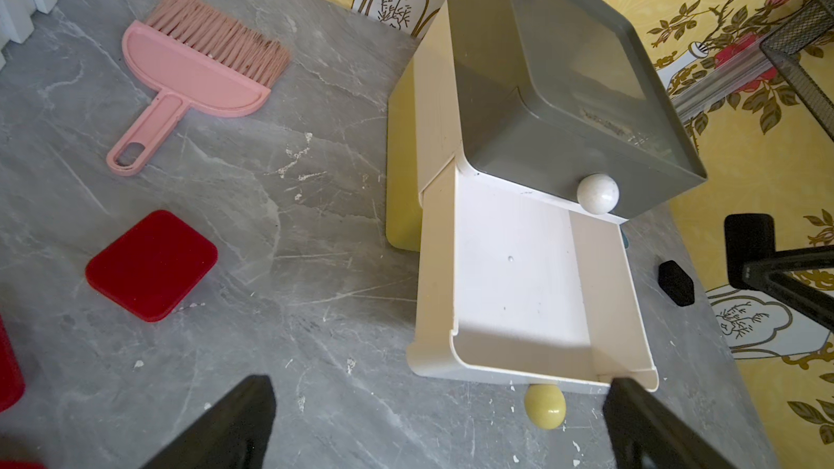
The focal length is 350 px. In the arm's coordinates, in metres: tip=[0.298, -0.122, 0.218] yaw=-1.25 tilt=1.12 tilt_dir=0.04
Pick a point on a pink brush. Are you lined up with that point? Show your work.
Pink brush: pixel (211, 65)
Spot straight below the gripper: (280, 424)
Error right in the image ≈ -0.129 m
Error up in the image ≈ 0.275 m
Image right, in the arm's axes = (cos(yaw), sin(yaw)) = (cos(-1.25), sin(-1.25)) = (0.315, -0.949)
Image up, in the arm's axes = (-sin(yaw), cos(yaw)) = (0.949, 0.315)
Move = error right * image right + error up * image up = -0.129 * (0.315, -0.949) + 0.275 * (0.949, 0.315) = (0.220, 0.209) m
Goal = tip + move = (0.298, -0.122) + (0.220, 0.209) = (0.518, 0.087) m
Distance to move = sqrt(0.220^2 + 0.209^2) = 0.303 m
Lined up (within 0.02 m)? 0.303 >= 0.02, so no
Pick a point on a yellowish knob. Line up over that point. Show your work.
Yellowish knob: pixel (544, 398)
Spot straight below the gripper: (280, 424)
Error right in the image ≈ 0.152 m
Error up in the image ≈ 0.015 m
Image right, in the arm's axes = (cos(yaw), sin(yaw)) = (cos(-1.25), sin(-1.25)) = (0.315, -0.949)
Image up, in the arm's axes = (-sin(yaw), cos(yaw)) = (0.949, 0.315)
Move = error right * image right + error up * image up = 0.152 * (0.315, -0.949) + 0.015 * (0.949, 0.315) = (0.062, -0.140) m
Goal = tip + move = (0.298, -0.122) + (0.062, -0.140) = (0.360, -0.262) m
Distance to move = sqrt(0.062^2 + (-0.140)^2) = 0.153 m
Lined up already (within 0.02 m)? 0.153 >= 0.02, so no
